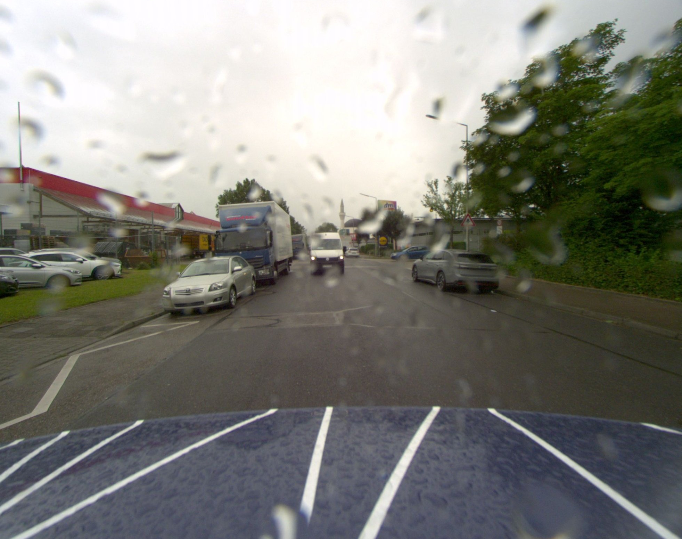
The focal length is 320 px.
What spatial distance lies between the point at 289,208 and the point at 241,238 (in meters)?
30.7

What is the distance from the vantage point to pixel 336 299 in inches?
409

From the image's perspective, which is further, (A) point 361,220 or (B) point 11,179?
(A) point 361,220

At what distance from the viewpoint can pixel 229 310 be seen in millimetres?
8444

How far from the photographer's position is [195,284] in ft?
26.0

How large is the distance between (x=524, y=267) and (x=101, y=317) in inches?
627

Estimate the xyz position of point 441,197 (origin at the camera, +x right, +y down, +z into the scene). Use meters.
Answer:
(11.43, -8.28, 36.06)

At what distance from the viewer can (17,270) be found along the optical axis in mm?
11203

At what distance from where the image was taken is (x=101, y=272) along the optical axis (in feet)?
49.5

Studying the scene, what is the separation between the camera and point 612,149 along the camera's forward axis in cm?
1021

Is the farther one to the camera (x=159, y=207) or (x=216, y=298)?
(x=159, y=207)

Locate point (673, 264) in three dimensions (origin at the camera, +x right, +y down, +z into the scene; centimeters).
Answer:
(837, -15, 832)

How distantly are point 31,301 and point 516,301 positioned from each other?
15.4 metres

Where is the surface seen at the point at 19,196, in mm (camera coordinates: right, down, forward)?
(-28714, -6518, 26837)

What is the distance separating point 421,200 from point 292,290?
2698cm

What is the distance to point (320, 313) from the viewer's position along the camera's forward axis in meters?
8.30

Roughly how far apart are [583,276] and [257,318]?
10.5 m

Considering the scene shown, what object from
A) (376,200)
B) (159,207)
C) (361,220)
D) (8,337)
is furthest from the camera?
(361,220)

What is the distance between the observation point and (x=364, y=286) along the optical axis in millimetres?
13144

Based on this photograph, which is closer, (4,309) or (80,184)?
(4,309)

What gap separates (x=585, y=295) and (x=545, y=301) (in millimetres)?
1861

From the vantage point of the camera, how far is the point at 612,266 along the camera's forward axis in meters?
9.70

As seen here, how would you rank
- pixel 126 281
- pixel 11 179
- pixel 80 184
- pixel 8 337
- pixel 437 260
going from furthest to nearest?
1. pixel 80 184
2. pixel 11 179
3. pixel 126 281
4. pixel 437 260
5. pixel 8 337
